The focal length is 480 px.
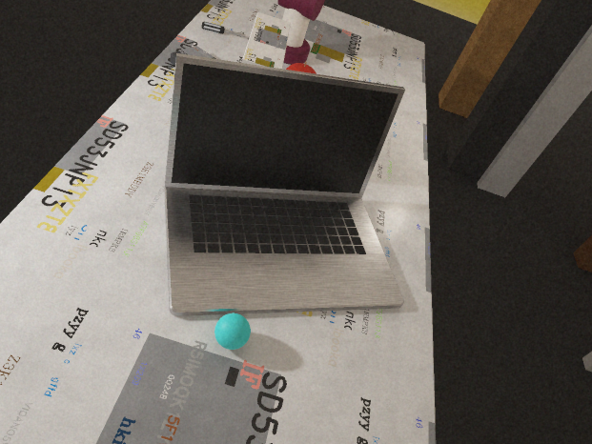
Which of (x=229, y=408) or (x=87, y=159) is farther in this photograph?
(x=87, y=159)

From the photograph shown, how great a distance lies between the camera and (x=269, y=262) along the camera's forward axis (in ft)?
2.219

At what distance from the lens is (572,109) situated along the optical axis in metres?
2.333

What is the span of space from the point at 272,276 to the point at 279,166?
18.5cm

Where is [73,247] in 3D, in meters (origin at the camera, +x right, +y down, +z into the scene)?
(-0.287, 0.033, 0.620)

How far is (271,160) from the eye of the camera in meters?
0.737

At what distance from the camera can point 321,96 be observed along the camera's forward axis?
68.8cm

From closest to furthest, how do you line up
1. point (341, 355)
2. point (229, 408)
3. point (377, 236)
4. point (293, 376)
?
point (229, 408)
point (293, 376)
point (341, 355)
point (377, 236)

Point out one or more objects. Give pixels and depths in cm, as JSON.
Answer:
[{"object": "ball", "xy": [233, 331], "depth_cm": 55.4}, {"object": "laptop", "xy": [274, 191], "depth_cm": 77.8}, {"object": "screwdriver", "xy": [218, 29], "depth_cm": 111.4}]

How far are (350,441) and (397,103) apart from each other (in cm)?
47.7

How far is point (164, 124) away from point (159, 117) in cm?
2.0

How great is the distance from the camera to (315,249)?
28.24 inches

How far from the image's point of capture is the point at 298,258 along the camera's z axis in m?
0.697

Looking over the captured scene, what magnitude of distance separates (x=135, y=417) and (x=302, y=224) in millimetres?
364

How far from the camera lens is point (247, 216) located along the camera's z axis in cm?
72.5

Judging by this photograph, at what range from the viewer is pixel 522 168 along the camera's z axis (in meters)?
2.600

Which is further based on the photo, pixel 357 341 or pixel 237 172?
pixel 237 172

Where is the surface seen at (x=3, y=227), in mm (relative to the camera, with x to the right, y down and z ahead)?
(-372, 7, 612)
